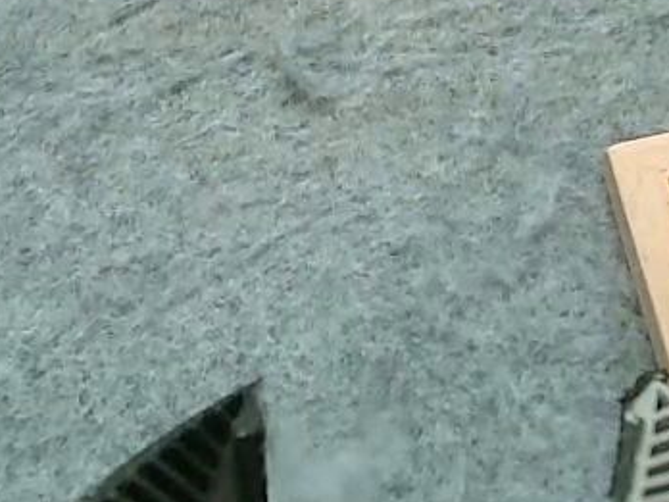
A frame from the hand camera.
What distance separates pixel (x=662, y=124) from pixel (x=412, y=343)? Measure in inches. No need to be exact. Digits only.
3
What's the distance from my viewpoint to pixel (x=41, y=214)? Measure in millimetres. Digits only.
202
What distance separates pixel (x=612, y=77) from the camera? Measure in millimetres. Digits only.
189
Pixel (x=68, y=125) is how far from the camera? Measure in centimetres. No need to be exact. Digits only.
21
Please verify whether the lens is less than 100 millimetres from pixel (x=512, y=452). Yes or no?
no
